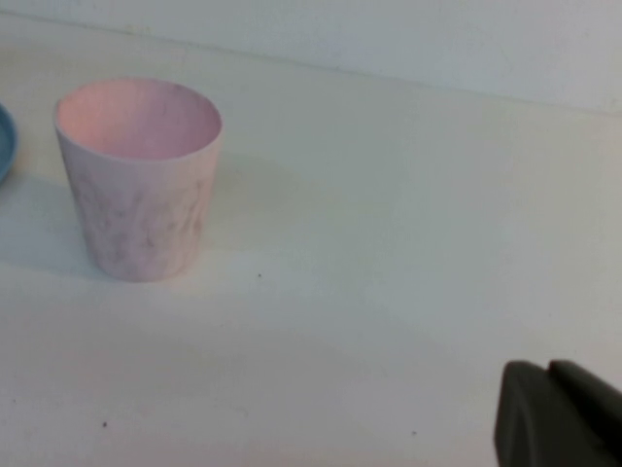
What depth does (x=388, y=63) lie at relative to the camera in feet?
1.883

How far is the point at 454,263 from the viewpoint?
38.8 cm

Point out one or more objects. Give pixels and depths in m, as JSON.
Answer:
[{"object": "pink cup", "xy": [140, 179], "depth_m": 0.263}]

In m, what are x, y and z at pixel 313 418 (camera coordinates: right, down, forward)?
(0.002, 0.082, 0.280)

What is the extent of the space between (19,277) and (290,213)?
165mm

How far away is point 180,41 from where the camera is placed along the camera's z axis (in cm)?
56.1

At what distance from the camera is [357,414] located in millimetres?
287

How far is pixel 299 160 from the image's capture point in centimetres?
44.5

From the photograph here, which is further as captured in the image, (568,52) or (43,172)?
(568,52)

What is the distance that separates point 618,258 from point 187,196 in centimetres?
31.7

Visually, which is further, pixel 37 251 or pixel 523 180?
pixel 523 180

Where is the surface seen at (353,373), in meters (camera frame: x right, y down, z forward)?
(0.023, 0.066, 0.305)

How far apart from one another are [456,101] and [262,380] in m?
0.383

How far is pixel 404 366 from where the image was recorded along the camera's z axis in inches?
12.40

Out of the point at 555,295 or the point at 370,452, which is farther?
the point at 555,295

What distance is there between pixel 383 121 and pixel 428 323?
232 millimetres

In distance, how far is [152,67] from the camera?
513 millimetres

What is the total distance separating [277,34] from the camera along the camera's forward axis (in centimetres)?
55.6
